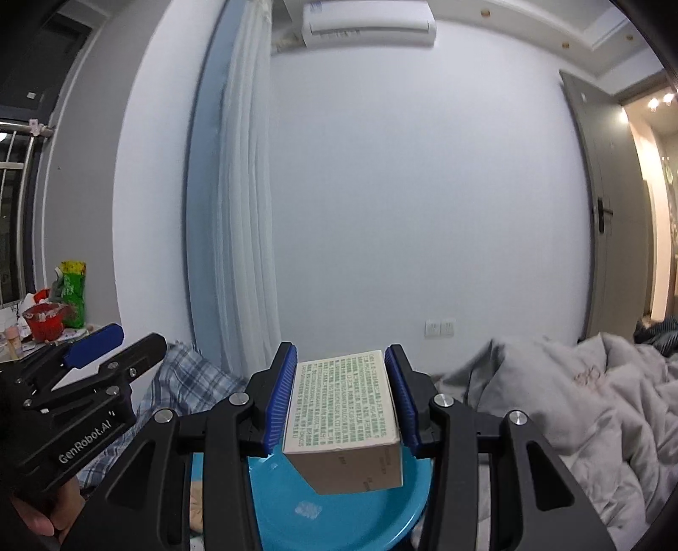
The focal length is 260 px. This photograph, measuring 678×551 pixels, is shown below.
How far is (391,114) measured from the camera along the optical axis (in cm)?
116.7

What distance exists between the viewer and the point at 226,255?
2.601ft

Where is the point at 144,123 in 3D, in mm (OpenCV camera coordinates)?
(-588, -485, 513)

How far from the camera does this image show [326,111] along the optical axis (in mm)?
1204

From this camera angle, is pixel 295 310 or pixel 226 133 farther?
pixel 295 310

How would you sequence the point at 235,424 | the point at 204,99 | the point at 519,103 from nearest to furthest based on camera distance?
the point at 235,424 → the point at 204,99 → the point at 519,103

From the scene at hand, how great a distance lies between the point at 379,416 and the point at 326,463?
0.026 m

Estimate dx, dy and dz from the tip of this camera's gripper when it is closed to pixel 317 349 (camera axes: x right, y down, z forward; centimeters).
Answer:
(-11.3, 33.7, 129.7)

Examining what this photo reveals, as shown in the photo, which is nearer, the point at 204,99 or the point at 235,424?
the point at 235,424

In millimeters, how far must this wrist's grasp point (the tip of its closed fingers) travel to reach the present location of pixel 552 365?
326

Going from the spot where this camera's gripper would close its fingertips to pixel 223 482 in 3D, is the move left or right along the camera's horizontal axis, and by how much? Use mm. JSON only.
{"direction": "left", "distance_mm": 28}

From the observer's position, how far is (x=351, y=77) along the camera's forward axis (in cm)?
114.8

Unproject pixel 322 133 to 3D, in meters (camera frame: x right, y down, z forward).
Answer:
(-0.080, -0.799, 1.230)

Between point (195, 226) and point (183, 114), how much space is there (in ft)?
1.473

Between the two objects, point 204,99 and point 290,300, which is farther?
point 290,300

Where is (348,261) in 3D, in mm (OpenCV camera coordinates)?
(56, -111, 1325)

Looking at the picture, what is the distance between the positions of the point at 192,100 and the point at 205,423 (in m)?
1.130

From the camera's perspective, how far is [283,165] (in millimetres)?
1283

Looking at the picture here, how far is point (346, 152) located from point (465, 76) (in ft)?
3.096

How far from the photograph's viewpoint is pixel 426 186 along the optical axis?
47.74 inches

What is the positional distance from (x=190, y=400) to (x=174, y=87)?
998 millimetres

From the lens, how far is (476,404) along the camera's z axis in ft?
1.010

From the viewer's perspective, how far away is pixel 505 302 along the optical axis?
4.106 ft

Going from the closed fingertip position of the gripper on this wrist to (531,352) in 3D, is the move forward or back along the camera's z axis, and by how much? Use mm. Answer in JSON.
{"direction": "forward", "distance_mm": 152}

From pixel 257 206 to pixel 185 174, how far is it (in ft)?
1.011

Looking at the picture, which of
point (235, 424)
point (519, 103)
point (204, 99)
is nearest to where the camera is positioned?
point (235, 424)

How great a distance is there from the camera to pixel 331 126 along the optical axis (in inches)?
47.93
